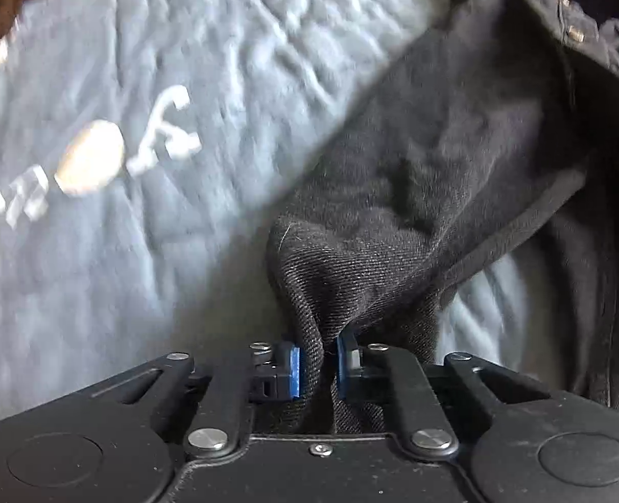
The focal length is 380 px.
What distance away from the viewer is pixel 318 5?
0.993ft

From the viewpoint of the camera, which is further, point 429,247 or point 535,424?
point 429,247

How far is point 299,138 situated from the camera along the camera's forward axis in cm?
22.4

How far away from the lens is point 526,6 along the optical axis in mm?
238

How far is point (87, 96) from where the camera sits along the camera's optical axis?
0.260 m

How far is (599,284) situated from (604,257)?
0.020 metres

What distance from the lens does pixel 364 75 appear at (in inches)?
9.89

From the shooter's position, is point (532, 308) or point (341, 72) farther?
point (341, 72)

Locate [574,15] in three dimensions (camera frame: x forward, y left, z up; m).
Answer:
(0.241, -0.246, 0.218)

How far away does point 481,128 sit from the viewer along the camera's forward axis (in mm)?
190

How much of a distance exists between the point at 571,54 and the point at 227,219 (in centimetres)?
24.3

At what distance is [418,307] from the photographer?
0.507 ft

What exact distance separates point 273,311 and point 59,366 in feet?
0.398

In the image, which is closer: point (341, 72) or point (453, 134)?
point (453, 134)

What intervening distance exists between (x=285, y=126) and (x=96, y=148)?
0.431 ft

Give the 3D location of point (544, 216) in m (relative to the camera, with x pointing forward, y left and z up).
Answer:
(0.181, -0.128, 0.018)

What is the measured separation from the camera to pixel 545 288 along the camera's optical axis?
0.590ft
